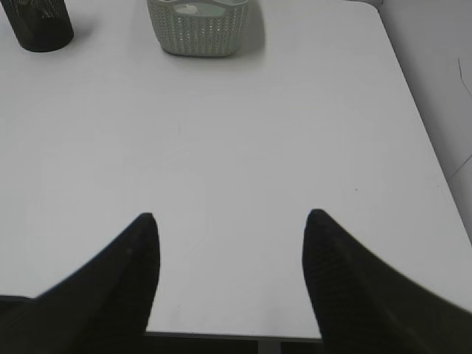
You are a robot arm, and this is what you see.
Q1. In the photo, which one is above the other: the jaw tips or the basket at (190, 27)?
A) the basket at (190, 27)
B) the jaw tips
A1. A

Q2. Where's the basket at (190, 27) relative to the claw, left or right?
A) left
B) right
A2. A

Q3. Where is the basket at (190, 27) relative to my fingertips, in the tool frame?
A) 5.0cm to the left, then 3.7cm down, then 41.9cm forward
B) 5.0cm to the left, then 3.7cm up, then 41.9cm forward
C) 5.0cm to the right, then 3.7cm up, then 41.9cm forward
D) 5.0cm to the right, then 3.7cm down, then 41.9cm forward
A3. B

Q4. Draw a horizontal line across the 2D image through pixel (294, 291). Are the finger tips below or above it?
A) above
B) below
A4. A

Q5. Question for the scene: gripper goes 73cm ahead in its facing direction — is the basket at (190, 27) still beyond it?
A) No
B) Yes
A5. A

